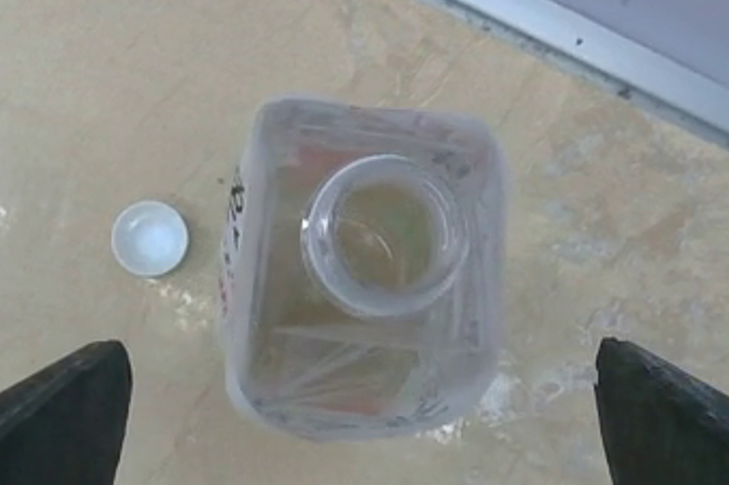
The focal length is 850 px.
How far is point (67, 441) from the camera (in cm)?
11.9
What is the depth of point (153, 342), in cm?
36.0
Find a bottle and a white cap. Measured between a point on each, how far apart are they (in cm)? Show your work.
Bottle: pixel (406, 335), depth: about 18.5 cm
White cap: pixel (149, 232), depth: about 35.3 cm
Difference across the image: about 10.4 cm
Depth difference = 35.3 - 18.5 = 16.8 cm
Straight-line distance = sqrt(difference across the image^2 + depth difference^2) = sqrt(10.4^2 + 16.8^2) = 19.8 cm
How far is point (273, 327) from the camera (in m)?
0.191
